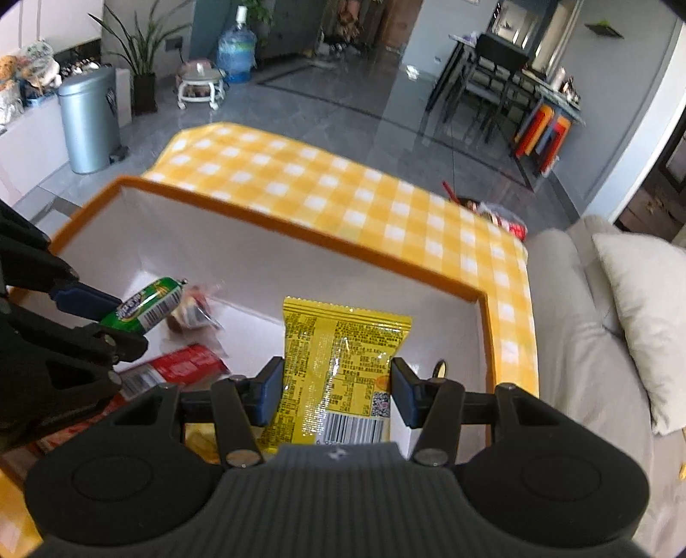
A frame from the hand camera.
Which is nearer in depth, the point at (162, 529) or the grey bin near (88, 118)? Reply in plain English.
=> The point at (162, 529) is closer to the camera.
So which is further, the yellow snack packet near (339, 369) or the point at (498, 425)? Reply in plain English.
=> It would be the yellow snack packet near (339, 369).
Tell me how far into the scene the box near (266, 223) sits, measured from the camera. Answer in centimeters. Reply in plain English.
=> 20.7 cm, roughly.
